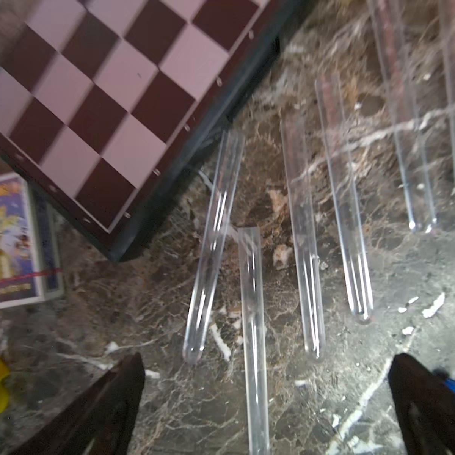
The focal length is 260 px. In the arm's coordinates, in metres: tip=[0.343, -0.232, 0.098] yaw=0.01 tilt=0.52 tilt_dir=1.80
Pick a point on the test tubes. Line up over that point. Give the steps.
Test tubes: pixel (303, 237)
Where the gripper would land: (278, 303)
Error right in the image ~ 0.017 m
Error up in the image ~ 0.043 m
Image right, in the arm's axes = (cos(yaw), sin(yaw)) = (cos(0.01), sin(0.01)) = (1.000, 0.010)
Image up, in the arm's axes = (-sin(yaw), cos(yaw)) = (-0.010, 1.000)
Move = error right * image right + error up * image up = 0.017 * (1.000, 0.010) + 0.043 * (-0.010, 1.000) = (0.017, 0.043) m
New position = tip + move = (0.343, -0.232) + (0.017, 0.043) = (0.360, -0.189) m
Length of the move = sqrt(0.017**2 + 0.043**2) = 0.046 m
Lined up before moving (within 0.02 m)? 0.046 >= 0.02, so no
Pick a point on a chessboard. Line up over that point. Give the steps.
Chessboard: pixel (109, 90)
Where the gripper would land: (278, 303)
Error right in the image ~ -0.104 m
Error up in the image ~ 0.131 m
Image right, in the arm's axes = (cos(yaw), sin(yaw)) = (cos(0.01), sin(0.01)) = (1.000, 0.010)
Image up, in the arm's axes = (-sin(yaw), cos(yaw)) = (-0.010, 1.000)
Move = error right * image right + error up * image up = -0.104 * (1.000, 0.010) + 0.131 * (-0.010, 1.000) = (-0.105, 0.130) m
New position = tip + move = (0.343, -0.232) + (-0.105, 0.130) = (0.238, -0.102) m
Length of the move = sqrt((-0.105)**2 + 0.130**2) = 0.167 m
Lined up before moving (within 0.02 m)? 0.167 >= 0.02, so no
